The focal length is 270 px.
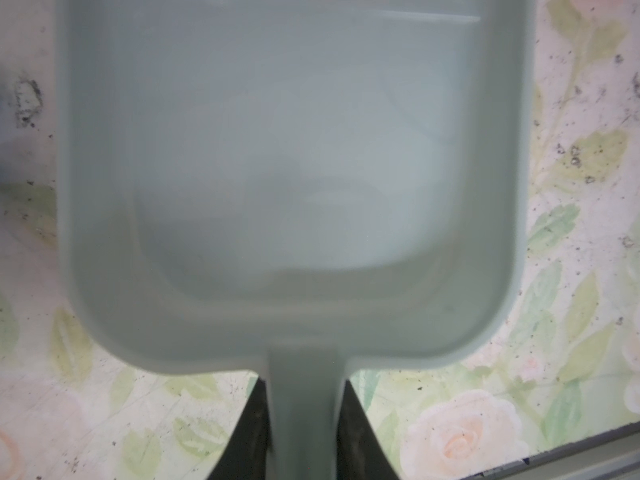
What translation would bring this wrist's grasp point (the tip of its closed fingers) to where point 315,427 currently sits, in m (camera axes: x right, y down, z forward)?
(0.006, -0.004, -0.026)

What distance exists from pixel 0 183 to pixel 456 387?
256 mm

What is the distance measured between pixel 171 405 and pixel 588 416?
0.907 ft

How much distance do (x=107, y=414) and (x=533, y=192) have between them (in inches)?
10.15

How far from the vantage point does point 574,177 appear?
6.61 inches

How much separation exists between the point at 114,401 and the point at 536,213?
0.251 metres

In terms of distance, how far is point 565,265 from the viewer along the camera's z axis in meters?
0.178

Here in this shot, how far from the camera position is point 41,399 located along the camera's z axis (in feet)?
0.408

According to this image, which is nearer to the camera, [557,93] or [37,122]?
[37,122]

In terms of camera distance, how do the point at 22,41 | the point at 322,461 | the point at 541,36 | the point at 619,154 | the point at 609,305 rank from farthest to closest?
the point at 609,305 > the point at 619,154 > the point at 541,36 > the point at 22,41 > the point at 322,461

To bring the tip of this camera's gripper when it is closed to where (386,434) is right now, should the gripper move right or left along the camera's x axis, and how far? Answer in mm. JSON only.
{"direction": "right", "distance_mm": 47}

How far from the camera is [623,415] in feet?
0.702

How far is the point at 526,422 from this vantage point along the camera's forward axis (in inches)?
7.69

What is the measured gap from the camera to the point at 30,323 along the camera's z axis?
11.7 centimetres

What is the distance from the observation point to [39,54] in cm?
10.1

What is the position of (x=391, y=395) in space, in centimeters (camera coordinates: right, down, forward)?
(4.2, 8.7, 16.8)

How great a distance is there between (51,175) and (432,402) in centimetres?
23.1

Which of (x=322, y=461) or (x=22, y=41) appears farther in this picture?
(x=22, y=41)

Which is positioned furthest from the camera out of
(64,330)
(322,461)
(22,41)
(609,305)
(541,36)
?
(609,305)

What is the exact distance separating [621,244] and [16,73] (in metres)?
0.333

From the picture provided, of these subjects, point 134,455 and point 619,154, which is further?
point 619,154

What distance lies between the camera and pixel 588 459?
0.218 meters

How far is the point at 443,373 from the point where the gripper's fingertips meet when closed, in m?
0.116

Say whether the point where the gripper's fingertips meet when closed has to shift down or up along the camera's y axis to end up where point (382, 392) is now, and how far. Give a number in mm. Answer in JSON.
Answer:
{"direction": "down", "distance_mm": 37}

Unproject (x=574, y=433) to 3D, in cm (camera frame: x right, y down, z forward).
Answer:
(17.8, 12.7, 20.7)

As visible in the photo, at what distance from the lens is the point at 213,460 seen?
15.0cm

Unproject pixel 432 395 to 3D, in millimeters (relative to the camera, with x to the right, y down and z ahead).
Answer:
(69, 89, 174)
